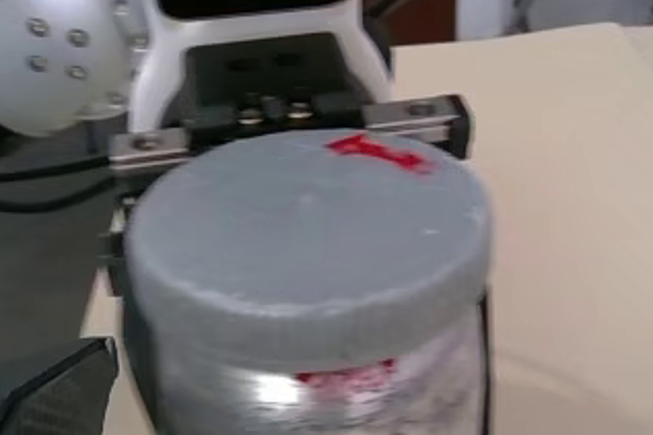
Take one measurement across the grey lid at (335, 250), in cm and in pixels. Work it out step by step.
True span ~ 4.4 cm
Edges: (128, 250), (489, 250)
Apparent span = 489 - 128 = 361 px
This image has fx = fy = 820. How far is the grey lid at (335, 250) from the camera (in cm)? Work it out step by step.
Distance = focal length * true span / apparent span = 820 * 4.4 / 361 = 10.0 cm
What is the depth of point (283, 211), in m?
0.11
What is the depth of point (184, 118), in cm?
17.0
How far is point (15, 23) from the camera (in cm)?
23.4
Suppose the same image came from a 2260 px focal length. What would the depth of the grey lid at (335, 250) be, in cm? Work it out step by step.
Distance = focal length * true span / apparent span = 2260 * 4.4 / 361 = 27.5 cm
